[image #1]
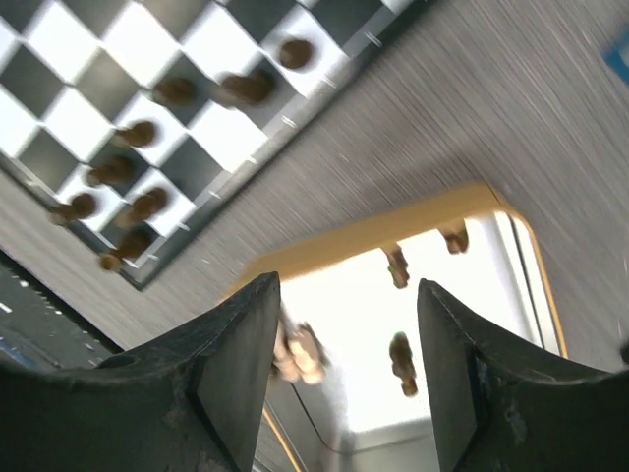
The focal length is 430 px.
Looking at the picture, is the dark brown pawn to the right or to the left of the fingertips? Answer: Left
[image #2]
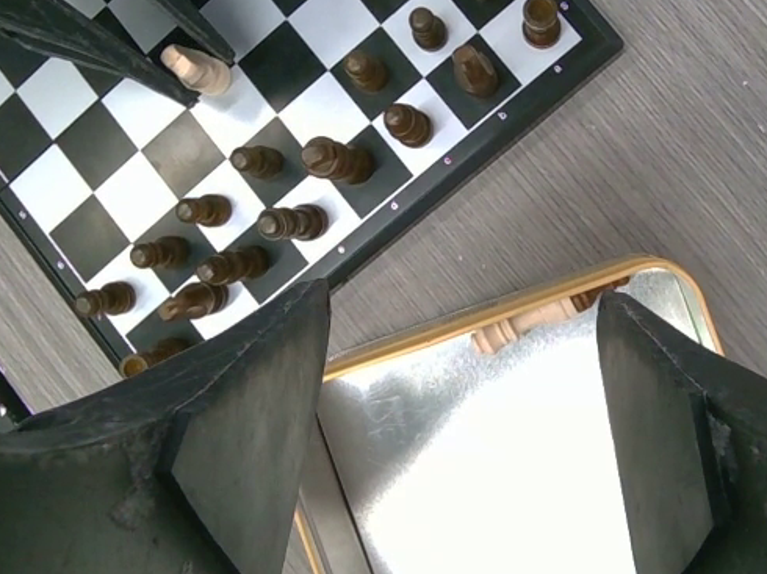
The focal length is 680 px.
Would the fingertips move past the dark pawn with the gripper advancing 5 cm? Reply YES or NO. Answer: NO
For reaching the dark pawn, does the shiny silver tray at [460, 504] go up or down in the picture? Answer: Up
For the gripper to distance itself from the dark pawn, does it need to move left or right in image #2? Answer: Right
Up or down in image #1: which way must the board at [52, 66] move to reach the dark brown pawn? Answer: Down
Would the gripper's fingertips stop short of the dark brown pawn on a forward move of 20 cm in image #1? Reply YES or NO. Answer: NO
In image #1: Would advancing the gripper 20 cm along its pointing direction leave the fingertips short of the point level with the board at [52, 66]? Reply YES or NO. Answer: NO
